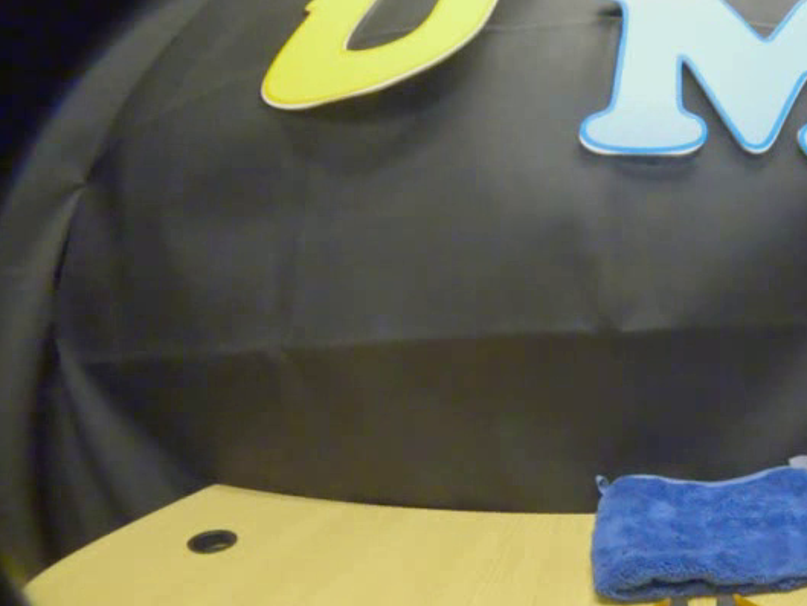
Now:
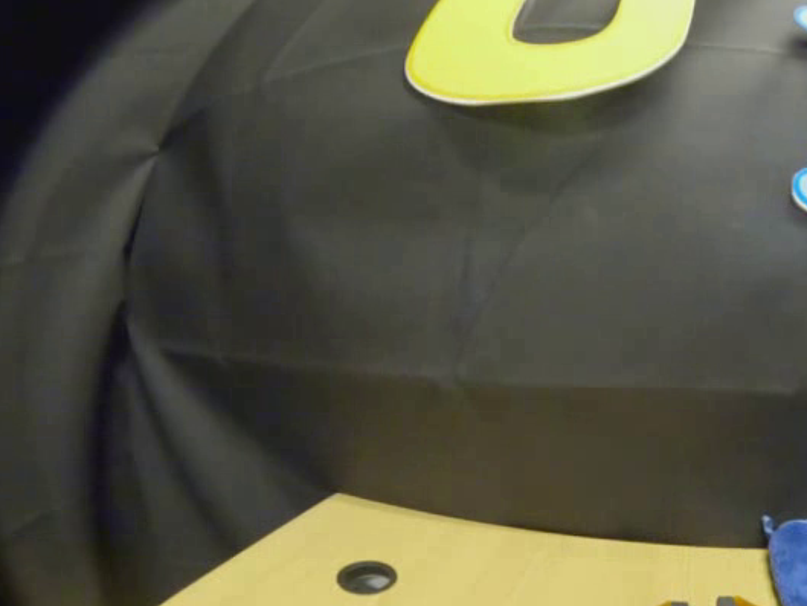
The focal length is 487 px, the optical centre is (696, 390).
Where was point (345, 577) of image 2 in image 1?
[194, 542]
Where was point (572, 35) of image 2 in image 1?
[393, 38]
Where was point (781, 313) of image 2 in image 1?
[573, 253]
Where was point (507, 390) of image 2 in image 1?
[328, 357]
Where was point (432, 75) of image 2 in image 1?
[279, 88]
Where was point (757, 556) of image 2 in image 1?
[591, 519]
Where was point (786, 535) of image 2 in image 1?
[613, 490]
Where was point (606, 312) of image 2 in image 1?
[406, 271]
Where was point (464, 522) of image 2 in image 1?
[314, 502]
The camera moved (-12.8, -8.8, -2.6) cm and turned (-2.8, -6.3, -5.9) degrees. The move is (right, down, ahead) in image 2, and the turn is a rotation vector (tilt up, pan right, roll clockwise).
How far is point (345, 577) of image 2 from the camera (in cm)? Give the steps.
In image 1: (194, 542)
Lens distortion: too large to triangulate
Estimated depth ≈ 33.1 cm
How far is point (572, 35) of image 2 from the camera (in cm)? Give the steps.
In image 1: (393, 38)
Lens distortion: too large to triangulate
Estimated depth ≈ 35.4 cm
